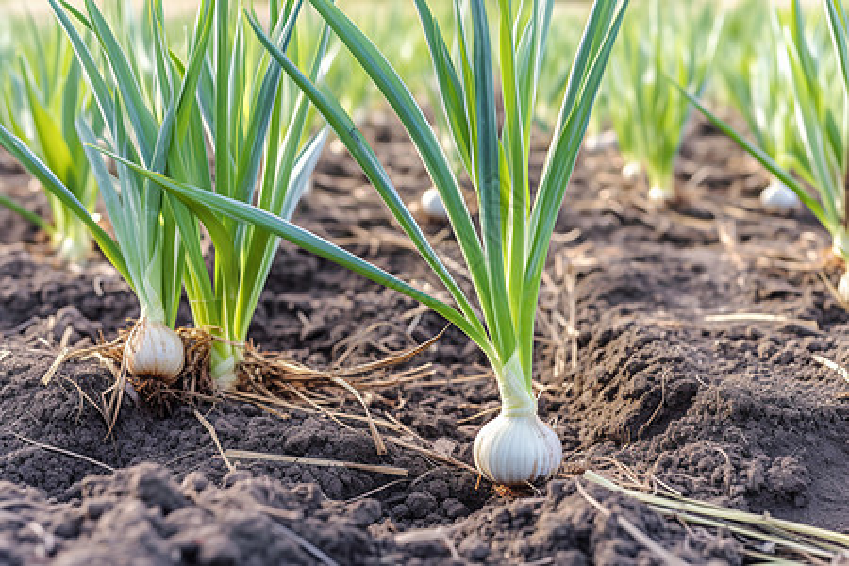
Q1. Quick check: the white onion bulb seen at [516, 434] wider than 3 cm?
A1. Yes

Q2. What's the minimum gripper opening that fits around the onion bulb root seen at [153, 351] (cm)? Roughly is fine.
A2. Around 4 cm

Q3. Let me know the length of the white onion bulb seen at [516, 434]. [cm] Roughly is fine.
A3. Around 8 cm

